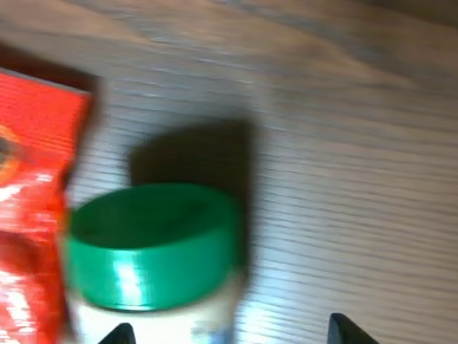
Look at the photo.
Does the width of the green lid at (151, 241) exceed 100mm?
no
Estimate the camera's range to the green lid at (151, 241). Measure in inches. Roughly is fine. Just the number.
5
